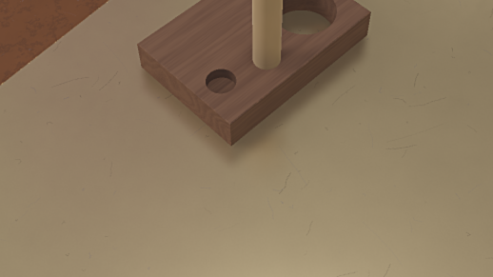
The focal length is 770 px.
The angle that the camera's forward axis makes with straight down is 33 deg.
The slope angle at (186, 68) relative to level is 0 deg.
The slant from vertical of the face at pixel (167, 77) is 1 deg.
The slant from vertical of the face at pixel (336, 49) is 0 deg.
